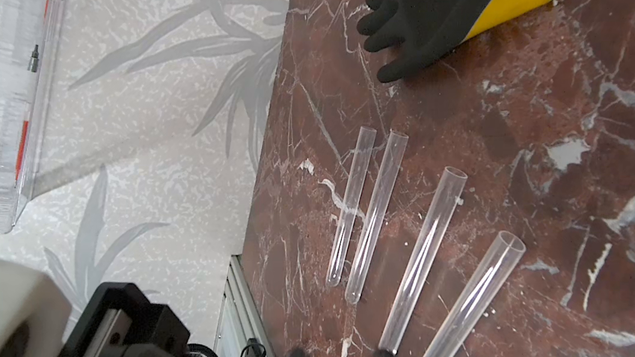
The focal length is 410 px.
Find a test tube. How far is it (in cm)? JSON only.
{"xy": [396, 140], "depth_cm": 33.8}
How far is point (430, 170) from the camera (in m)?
0.299
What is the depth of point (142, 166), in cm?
69.7
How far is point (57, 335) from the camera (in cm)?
9.9
